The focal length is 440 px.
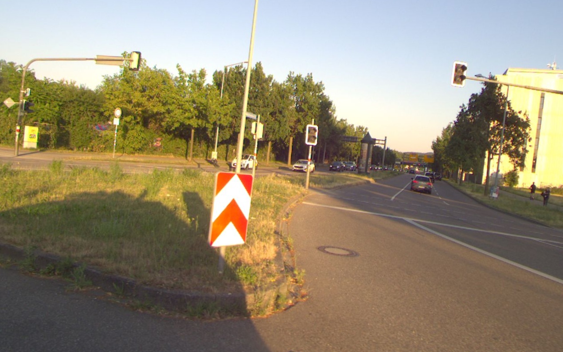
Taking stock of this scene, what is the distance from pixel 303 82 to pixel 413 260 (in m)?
60.2

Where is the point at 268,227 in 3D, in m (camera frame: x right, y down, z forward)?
(-0.24, 0.92, 8.24)

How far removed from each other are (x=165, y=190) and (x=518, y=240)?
10730 millimetres

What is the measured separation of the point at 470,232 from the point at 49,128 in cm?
3135

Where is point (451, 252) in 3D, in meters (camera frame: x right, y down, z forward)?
(3.64, 1.58, 9.21)

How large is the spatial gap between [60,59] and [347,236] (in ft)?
69.9

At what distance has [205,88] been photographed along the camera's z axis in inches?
1523

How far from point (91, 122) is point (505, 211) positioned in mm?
31566

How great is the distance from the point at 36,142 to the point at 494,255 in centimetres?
2994

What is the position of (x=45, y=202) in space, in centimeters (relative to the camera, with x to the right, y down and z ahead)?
(-419, 45, 799)

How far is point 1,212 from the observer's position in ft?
22.1

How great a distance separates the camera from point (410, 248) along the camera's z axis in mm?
9147

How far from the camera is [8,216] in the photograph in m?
6.41

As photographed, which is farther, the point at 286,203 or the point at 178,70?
the point at 178,70

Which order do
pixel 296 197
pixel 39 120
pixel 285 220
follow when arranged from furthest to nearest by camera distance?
pixel 39 120 > pixel 296 197 > pixel 285 220

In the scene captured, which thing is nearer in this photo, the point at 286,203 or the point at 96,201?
the point at 96,201

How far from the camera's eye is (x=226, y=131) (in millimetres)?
47305

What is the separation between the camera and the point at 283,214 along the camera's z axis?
36.6ft

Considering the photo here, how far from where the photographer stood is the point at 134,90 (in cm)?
3749

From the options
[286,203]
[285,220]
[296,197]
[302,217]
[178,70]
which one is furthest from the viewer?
[178,70]

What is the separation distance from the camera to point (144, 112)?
4063 cm

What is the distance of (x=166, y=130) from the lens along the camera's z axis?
44.9 meters

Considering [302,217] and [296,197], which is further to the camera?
[296,197]
